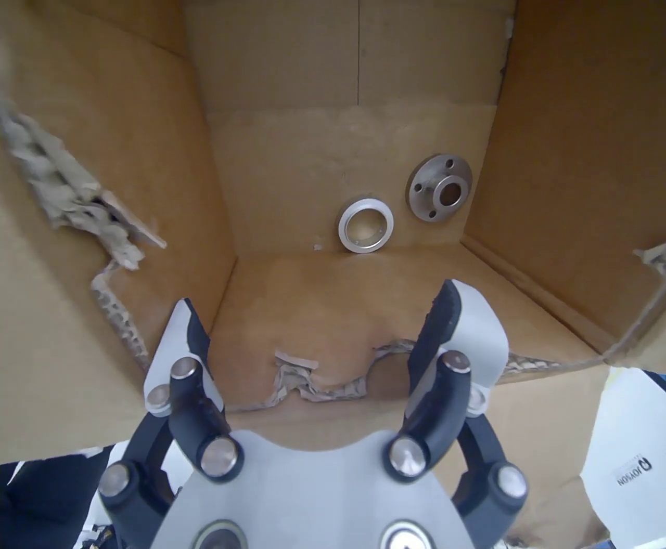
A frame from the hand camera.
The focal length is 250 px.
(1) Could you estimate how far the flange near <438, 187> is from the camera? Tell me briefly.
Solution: The flange near <438, 187> is at a depth of 7.8 inches.
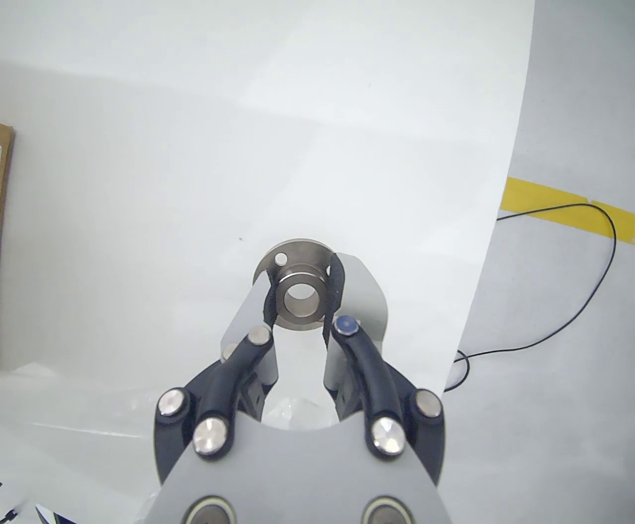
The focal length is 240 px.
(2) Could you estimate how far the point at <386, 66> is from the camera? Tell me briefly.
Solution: The point at <386, 66> is at a depth of 5.5 inches.
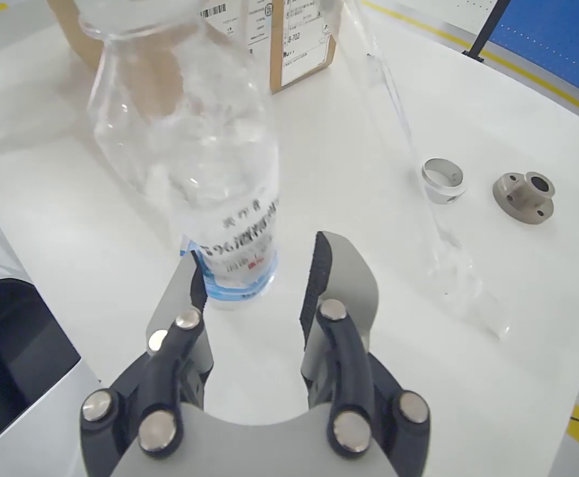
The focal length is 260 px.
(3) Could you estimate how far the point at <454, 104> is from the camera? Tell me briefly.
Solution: The point at <454, 104> is at a depth of 13.0 inches.
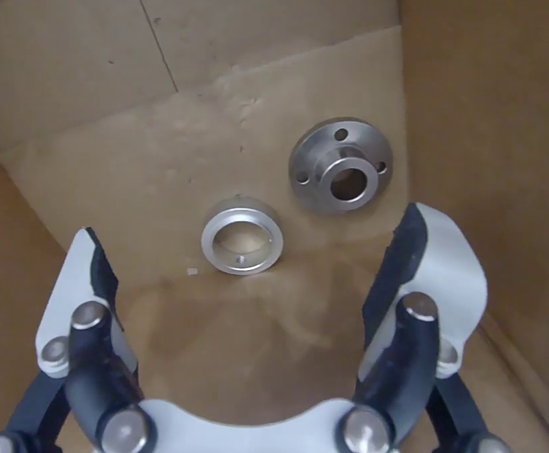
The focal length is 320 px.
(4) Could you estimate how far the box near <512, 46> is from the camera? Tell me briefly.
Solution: The box near <512, 46> is at a depth of 3.2 inches.
